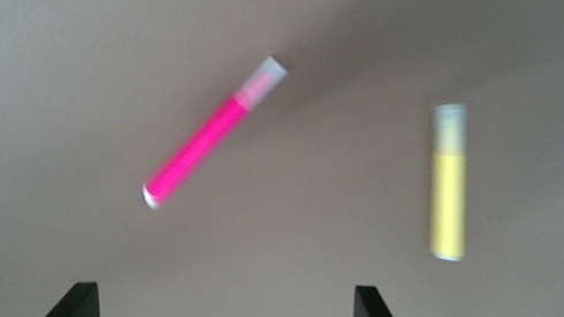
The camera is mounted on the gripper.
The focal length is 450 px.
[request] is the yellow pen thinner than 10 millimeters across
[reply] no
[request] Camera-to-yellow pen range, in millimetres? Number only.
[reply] 329
